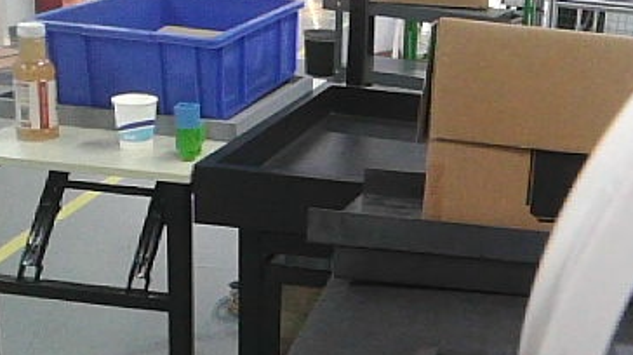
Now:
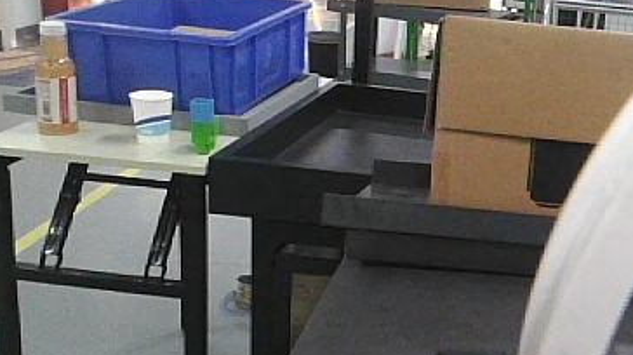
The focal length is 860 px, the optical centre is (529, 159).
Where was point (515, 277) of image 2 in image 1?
[512, 297]
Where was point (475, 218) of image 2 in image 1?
[471, 234]
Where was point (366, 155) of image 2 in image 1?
[359, 161]
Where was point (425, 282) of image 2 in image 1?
[418, 303]
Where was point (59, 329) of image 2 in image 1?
[45, 338]
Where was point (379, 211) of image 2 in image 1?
[368, 227]
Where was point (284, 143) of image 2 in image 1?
[273, 149]
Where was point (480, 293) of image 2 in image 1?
[477, 314]
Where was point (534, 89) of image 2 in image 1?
[534, 97]
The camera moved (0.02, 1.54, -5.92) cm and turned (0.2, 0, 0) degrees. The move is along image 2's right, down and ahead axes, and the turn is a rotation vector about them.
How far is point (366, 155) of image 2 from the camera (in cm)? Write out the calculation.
In image 1: (359, 161)
Lens distortion: small
Corrected for the turn = (359, 161) rotated by (-0.2, 0, 0) degrees = (359, 164)
Parallax in y = 164 − 155 = 9 px, too small to triangulate
Estimated depth ≈ 158.8 cm
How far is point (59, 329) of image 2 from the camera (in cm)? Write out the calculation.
In image 1: (45, 338)
Lens distortion: too large to triangulate
Estimated depth ≈ 205.5 cm
